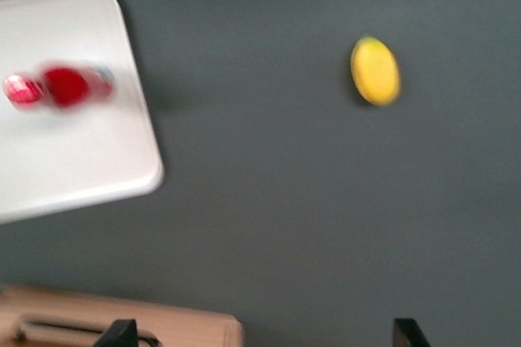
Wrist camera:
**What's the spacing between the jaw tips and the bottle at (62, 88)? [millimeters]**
395 mm.

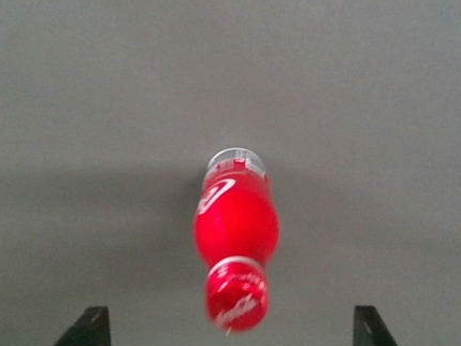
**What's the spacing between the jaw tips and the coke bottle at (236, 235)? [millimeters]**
48 mm.

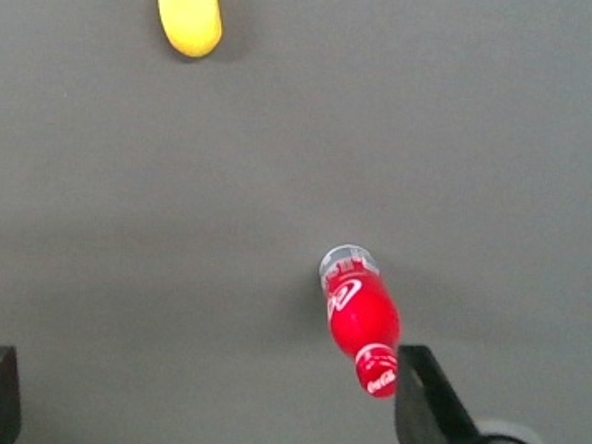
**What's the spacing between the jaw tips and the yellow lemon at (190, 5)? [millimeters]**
397 mm.

